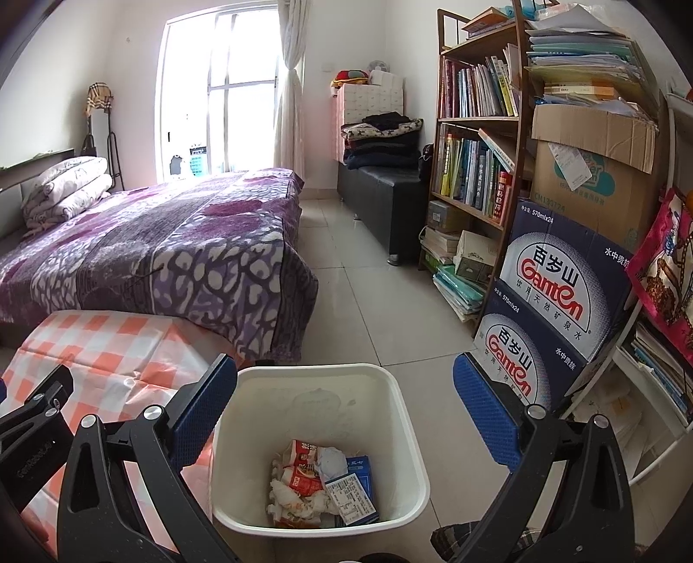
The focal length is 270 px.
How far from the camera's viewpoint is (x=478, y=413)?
0.081m

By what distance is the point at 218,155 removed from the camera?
2.104 metres

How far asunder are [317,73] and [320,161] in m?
0.856

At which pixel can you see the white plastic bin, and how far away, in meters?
(407, 437), 0.255 meters

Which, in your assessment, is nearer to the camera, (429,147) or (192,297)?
(192,297)

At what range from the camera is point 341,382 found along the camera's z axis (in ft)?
1.155

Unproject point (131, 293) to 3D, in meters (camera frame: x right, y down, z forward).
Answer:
(-0.444, 0.023, 0.419)

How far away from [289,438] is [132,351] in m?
0.310

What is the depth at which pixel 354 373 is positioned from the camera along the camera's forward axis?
34.7 cm

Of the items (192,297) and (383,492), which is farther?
(192,297)

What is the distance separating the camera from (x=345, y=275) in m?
1.122

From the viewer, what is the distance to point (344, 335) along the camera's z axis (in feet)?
2.605

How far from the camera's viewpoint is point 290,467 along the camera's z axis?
37.5 centimetres

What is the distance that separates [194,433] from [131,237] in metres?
0.688

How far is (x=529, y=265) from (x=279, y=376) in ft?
1.921

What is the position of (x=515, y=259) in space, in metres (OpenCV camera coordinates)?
(0.426, -0.059, 0.579)

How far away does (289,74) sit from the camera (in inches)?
68.96

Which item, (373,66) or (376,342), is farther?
(373,66)
